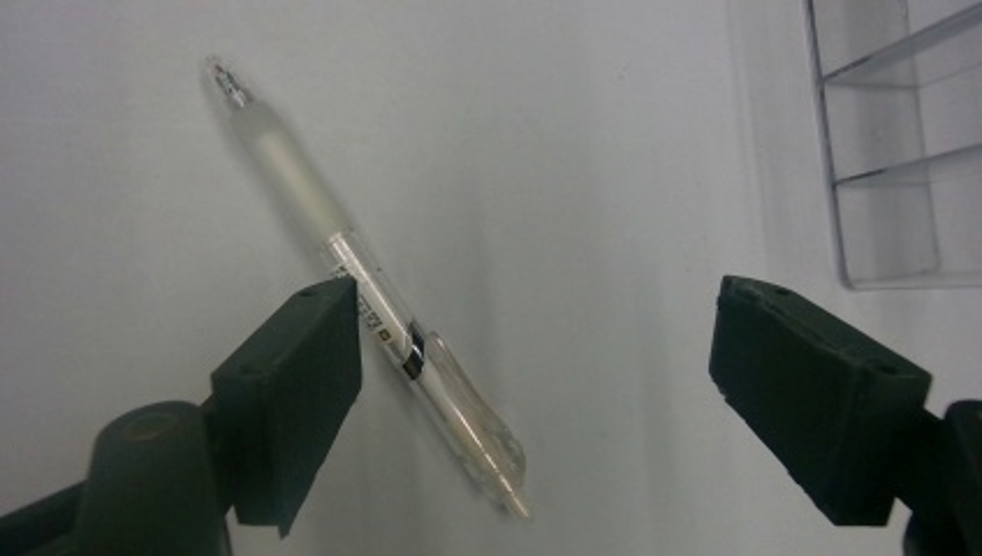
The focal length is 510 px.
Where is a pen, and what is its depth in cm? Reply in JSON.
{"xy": [485, 445], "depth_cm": 14.0}
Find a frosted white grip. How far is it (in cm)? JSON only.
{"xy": [272, 144], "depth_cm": 12.9}
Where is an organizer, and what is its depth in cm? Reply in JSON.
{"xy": [897, 49], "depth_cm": 21.5}
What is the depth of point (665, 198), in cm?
17.5
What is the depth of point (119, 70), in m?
0.13
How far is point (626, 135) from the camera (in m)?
0.17
